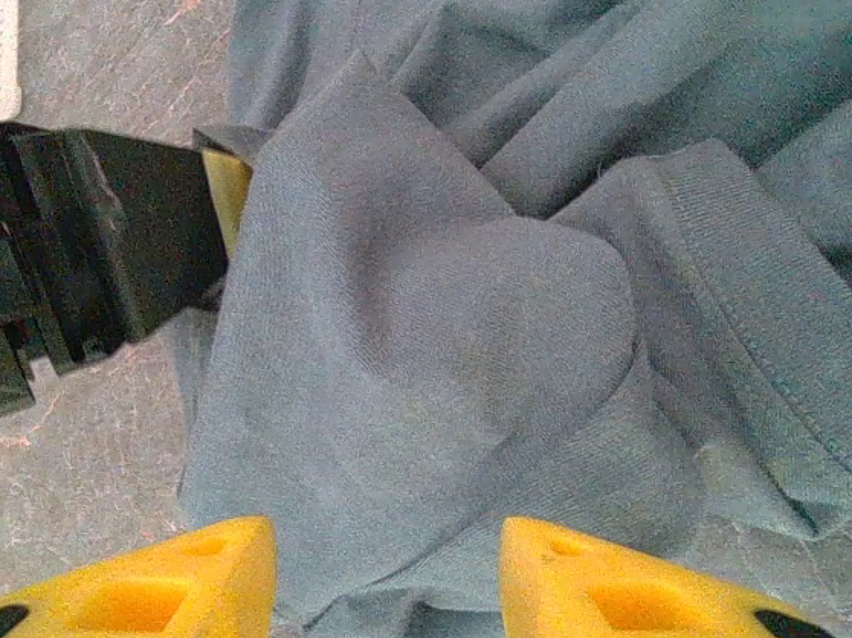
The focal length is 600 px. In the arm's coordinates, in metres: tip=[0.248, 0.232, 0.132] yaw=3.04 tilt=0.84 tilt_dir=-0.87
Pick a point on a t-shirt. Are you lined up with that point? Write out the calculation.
T-shirt: at (411, 418)
Spot straight below the gripper: (497, 505)
Gap right in the picture ≈ -0.012 m
Gap up in the picture ≈ 0.018 m
Picture right, in the arm's axes = (cos(yaw), sin(yaw)) = (cos(3.04), sin(3.04)) = (-0.995, 0.101)
Picture up, in the arm's axes = (-sin(yaw), cos(yaw)) = (-0.101, -0.995)
Move = gap right · picture right + gap up · picture up = -0.012 · (-0.995, 0.101) + 0.018 · (-0.101, -0.995) = (0.010, -0.019) m
Goal = tip + move = (0.248, 0.232) + (0.010, -0.019) = (0.258, 0.213) m
Length of the move = √(0.010² + (-0.019)²) = 0.021 m
Lined up (within 0.02 m)? 0.021 ≥ 0.02, so no
